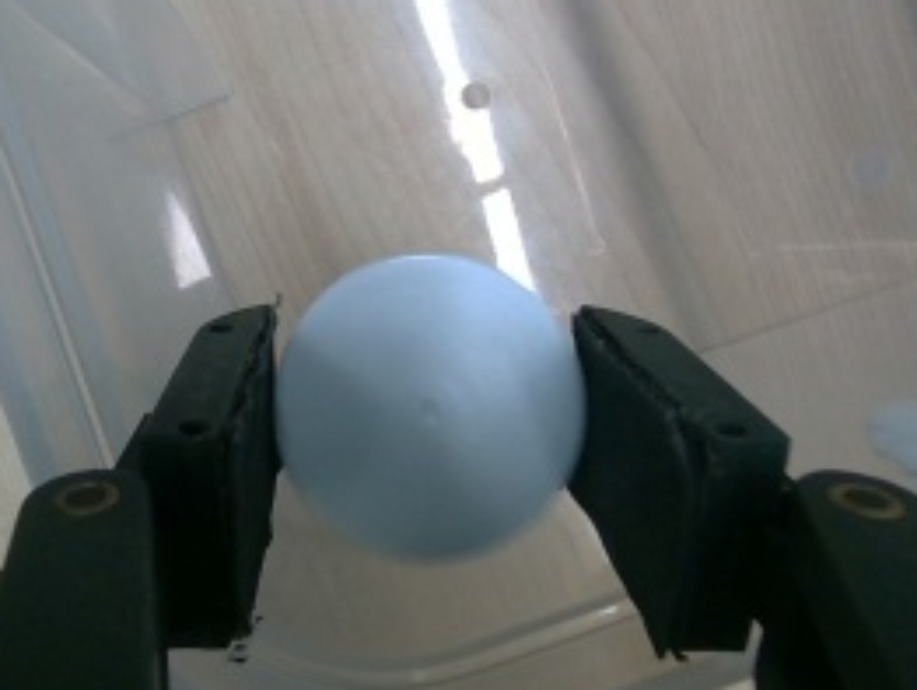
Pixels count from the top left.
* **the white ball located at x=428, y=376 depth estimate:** 9 cm
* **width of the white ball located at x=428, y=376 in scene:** 4 cm
